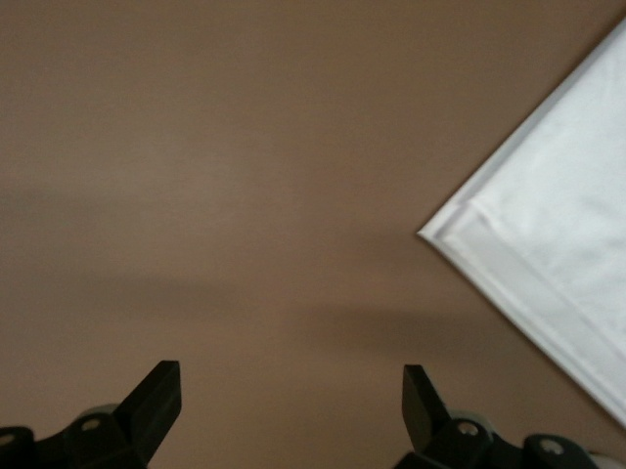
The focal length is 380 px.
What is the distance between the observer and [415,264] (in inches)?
13.49

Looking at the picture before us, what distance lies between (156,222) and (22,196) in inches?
5.26

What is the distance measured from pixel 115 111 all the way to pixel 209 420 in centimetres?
30.8

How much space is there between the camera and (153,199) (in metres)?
0.354

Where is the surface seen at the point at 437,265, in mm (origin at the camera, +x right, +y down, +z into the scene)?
(109, 24, 341)

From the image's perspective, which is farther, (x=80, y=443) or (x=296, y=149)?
(x=296, y=149)

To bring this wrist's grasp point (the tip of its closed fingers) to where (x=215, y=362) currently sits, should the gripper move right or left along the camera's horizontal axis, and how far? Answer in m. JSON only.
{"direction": "left", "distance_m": 0.086}

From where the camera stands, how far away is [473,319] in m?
0.341

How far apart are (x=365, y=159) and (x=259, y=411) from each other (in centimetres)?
25.9

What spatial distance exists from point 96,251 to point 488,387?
390mm

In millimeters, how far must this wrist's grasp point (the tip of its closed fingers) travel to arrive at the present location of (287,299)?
191

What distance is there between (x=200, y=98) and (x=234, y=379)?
0.266m

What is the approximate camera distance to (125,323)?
0.364 m

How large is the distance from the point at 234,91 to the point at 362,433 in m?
0.342

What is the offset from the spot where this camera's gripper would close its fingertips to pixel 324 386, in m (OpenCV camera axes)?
(0.018, 0.079, 0.196)

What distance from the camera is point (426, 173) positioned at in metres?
0.335

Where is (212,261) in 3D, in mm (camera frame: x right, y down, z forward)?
(-97, 21, 355)

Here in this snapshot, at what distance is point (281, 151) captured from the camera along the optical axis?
1.127ft

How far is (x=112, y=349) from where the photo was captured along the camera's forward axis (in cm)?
36.7

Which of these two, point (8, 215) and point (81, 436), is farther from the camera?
point (8, 215)

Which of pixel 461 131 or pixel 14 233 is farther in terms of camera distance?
pixel 14 233

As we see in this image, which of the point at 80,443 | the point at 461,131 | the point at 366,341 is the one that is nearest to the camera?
the point at 80,443

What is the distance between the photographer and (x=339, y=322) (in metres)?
0.354

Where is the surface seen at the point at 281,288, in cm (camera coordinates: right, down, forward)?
(-3.2, 4.7, 35.4)

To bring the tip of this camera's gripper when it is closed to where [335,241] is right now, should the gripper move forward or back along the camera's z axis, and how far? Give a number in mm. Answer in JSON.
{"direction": "forward", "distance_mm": 183}

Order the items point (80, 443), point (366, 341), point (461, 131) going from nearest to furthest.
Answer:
point (80, 443), point (461, 131), point (366, 341)

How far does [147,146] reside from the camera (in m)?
0.352
